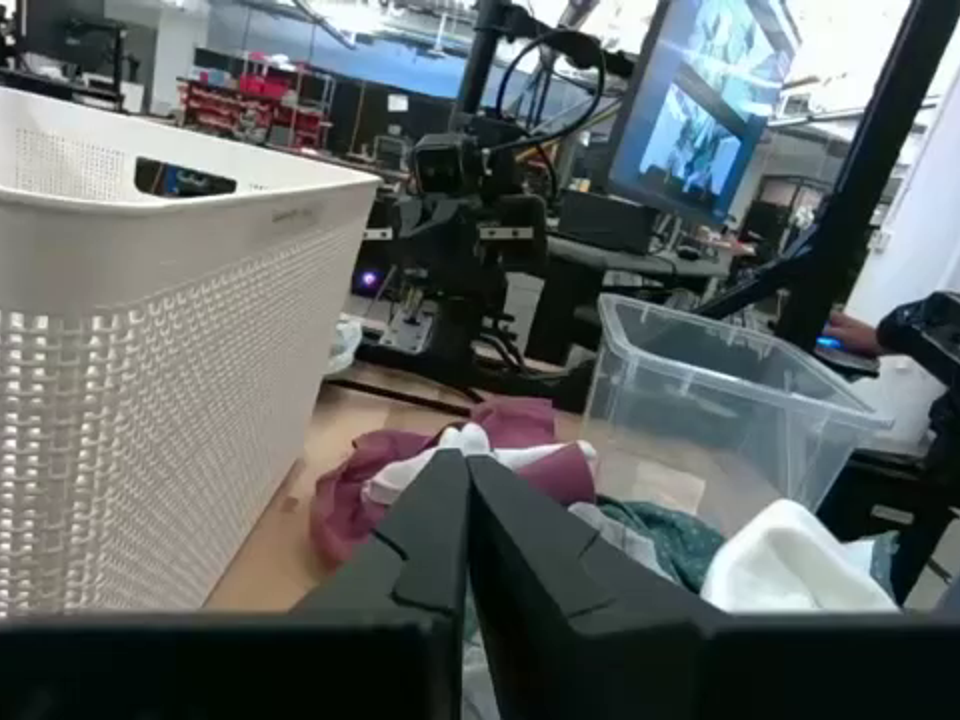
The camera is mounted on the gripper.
<question>If a pan meant to centre the basket at pixel (47, 333) went the wrong way, which edge of the view would the basket at pixel (47, 333) drift toward, left or right?</question>
<answer>Left</answer>
<question>Suppose the robot wants the white cloth at pixel (785, 569) dead centre in its view. Should it rotate the camera right or left?</question>
<answer>Right</answer>
